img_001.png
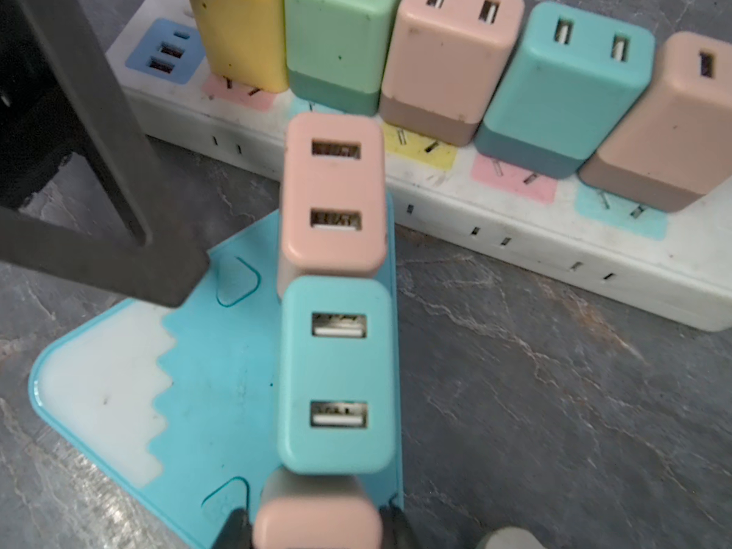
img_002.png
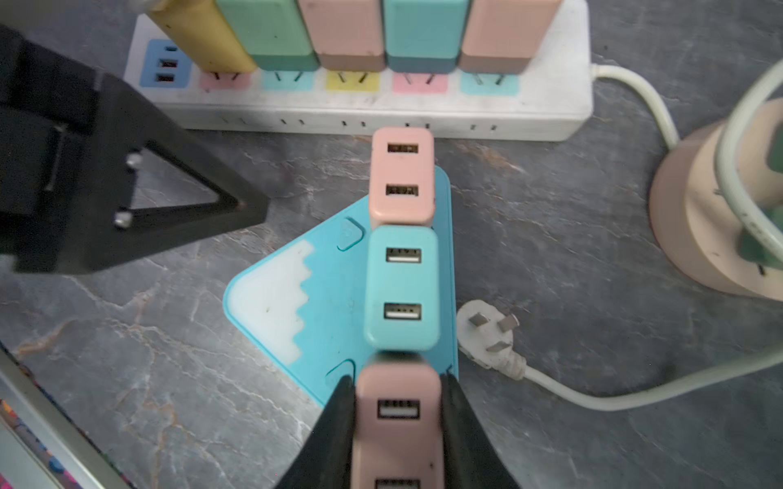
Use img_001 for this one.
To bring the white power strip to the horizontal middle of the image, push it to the left.
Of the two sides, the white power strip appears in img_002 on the right.
